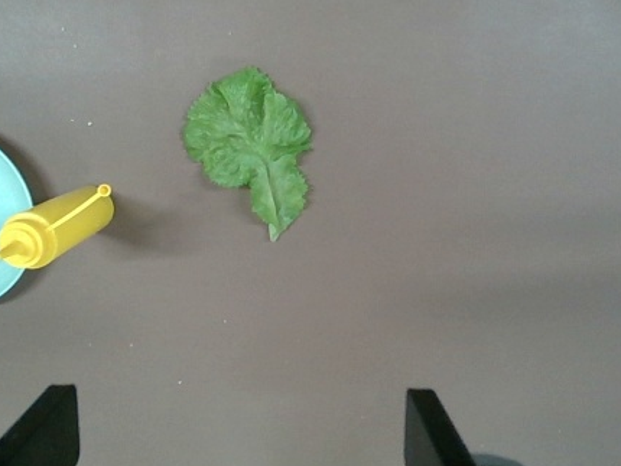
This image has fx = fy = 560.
Counting only the direction the gripper points, the lettuce is ahead of the jaw tips by forty centimetres.
Relative to where the jaws point in the wrist view, the lettuce is seven centimetres up.
